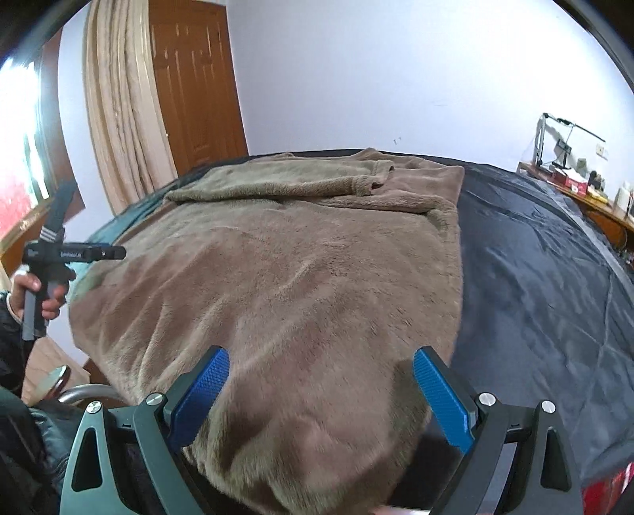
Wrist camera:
Prompt: In this picture, how far from the camera is the surface at (367, 241) in inches?
Response: 8.8 inches

Prompt: From the camera, how far is the surface at (319, 68) in inches?
Response: 48.6 inches

Prompt: Is the surface at (505, 163) at a shallower depth than the surface at (235, 390)? (Y/N)
Response: N

Prompt: depth of the surface at (309, 283)
[inches]
Response: 7.3 inches

Prompt: Where along the depth axis is the surface at (330, 308), counting from the camera in inches?
Response: 6.4 inches

